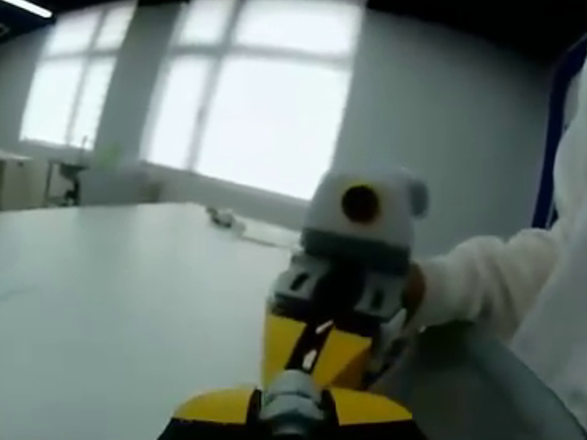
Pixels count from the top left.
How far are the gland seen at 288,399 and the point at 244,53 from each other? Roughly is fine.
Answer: Around 2.8 meters
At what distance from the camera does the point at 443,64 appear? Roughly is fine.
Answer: Around 2.1 meters
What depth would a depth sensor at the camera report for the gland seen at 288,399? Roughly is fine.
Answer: Around 0.1 meters
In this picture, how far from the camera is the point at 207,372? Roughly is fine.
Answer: Around 0.5 meters
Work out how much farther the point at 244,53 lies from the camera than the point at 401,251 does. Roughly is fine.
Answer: Around 2.2 meters
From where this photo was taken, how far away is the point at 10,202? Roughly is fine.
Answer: Around 2.3 meters
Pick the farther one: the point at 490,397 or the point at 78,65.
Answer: The point at 78,65
